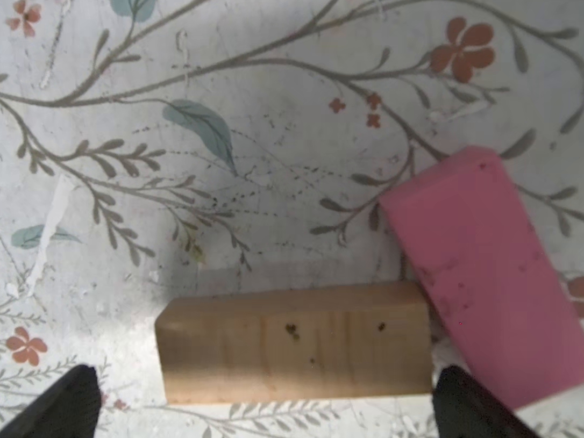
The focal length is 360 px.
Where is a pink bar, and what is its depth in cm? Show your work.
Pixel: (456, 215)
Edges: (437, 310), (545, 255)
Apparent span = √((545 − 437)² + (310 − 255)²) = 121 px
True span ≈ 2.8 cm
Distance = focal length × true span ÷ apparent span = 360 × 2.8 ÷ 121 = 8.3 cm
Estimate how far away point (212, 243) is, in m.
0.112
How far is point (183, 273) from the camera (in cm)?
11.5
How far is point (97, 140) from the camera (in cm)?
11.1
